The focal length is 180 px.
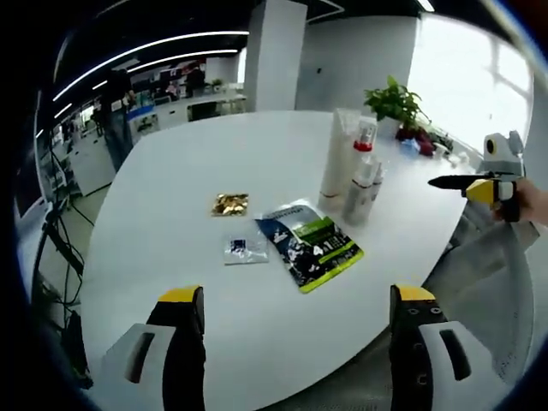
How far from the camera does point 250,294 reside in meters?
0.203

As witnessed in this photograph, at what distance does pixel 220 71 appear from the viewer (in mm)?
3627

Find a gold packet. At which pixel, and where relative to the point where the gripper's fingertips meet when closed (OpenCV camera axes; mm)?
(230,204), offset (-112, -64, 204)

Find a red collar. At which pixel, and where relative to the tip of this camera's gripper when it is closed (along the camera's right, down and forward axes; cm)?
(363, 146), offset (12.5, -16.0, 15.5)

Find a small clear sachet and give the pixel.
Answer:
(245, 248)

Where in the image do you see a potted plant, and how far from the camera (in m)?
(396,101), 0.755 m

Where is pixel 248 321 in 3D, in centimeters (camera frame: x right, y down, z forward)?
(-4.9, 12.6, 17.7)

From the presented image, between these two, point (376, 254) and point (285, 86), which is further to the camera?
point (285, 86)

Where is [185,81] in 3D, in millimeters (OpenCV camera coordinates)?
(-2324, -2832, 2693)

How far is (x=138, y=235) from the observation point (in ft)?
0.789

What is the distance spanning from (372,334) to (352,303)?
5.2 centimetres

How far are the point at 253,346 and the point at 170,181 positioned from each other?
404 millimetres

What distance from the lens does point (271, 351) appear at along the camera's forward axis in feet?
0.500

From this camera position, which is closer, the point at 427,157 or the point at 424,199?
the point at 424,199

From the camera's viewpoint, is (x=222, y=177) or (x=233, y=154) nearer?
(x=222, y=177)

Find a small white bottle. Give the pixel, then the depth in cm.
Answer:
(377, 181), 27.2 cm

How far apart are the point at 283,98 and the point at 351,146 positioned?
285.0 cm

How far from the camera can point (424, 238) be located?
299 millimetres

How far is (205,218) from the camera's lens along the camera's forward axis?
29.4cm

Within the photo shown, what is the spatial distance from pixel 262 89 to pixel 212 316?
286.8 centimetres

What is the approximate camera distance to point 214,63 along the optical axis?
3.387 metres

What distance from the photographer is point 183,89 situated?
2824 millimetres

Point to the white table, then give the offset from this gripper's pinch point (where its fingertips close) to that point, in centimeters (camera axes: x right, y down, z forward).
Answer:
(205,154), offset (-25.9, -22.4, 36.8)
